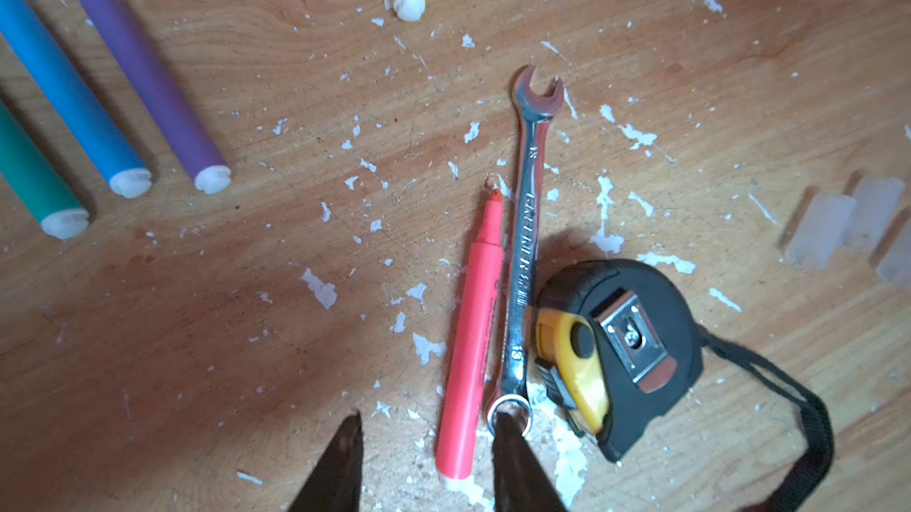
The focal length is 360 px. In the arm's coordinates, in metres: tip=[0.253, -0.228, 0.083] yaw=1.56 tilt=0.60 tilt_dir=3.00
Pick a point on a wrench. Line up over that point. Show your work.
Wrench: at (525, 255)
Where the gripper would land: (404, 371)
Error right in the image ≈ 0.056 m
Error up in the image ≈ 0.050 m
Image right, in the arm's axes = (cos(yaw), sin(yaw)) = (cos(1.56), sin(1.56)) = (0.011, 1.000)
Image up, in the arm's axes = (-sin(yaw), cos(yaw)) = (-1.000, 0.011)
Move = error right * image right + error up * image up = 0.056 * (0.011, 1.000) + 0.050 * (-1.000, 0.011) = (-0.049, 0.057) m
Target = tip + move = (0.253, -0.228) + (-0.049, 0.057) = (0.204, -0.171) m
Length of the move = sqrt((-0.049)^2 + 0.057^2) = 0.075 m
Lined up before the move (within 0.02 m)? 0.075 >= 0.02, so no
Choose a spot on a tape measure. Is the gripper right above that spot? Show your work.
Tape measure: at (619, 354)
Where the gripper would land: (404, 371)
Error right in the image ≈ 0.082 m
Error up in the image ≈ 0.011 m
Image right, in the arm's axes = (cos(yaw), sin(yaw)) = (cos(1.56), sin(1.56)) = (0.011, 1.000)
Image up, in the arm's axes = (-sin(yaw), cos(yaw)) = (-1.000, 0.011)
Move = error right * image right + error up * image up = 0.082 * (0.011, 1.000) + 0.011 * (-1.000, 0.011) = (-0.010, 0.082) m
Target = tip + move = (0.253, -0.228) + (-0.010, 0.082) = (0.243, -0.146) m
Length of the move = sqrt((-0.010)^2 + 0.082^2) = 0.083 m
Lined up (within 0.02 m)? 0.083 >= 0.02, so no
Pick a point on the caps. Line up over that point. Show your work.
Caps: at (820, 236)
Where the gripper would land: (404, 371)
Error right in the image ≈ 0.208 m
Error up in the image ≈ 0.058 m
Image right, in the arm's axes = (cos(yaw), sin(yaw)) = (cos(1.56), sin(1.56)) = (0.011, 1.000)
Image up, in the arm's axes = (-sin(yaw), cos(yaw)) = (-1.000, 0.011)
Move = error right * image right + error up * image up = 0.208 * (0.011, 1.000) + 0.058 * (-1.000, 0.011) = (-0.056, 0.209) m
Target = tip + move = (0.253, -0.228) + (-0.056, 0.209) = (0.197, -0.019) m
Length of the move = sqrt((-0.056)^2 + 0.209^2) = 0.216 m
Lined up before the move (within 0.02 m)? 0.216 >= 0.02, so no
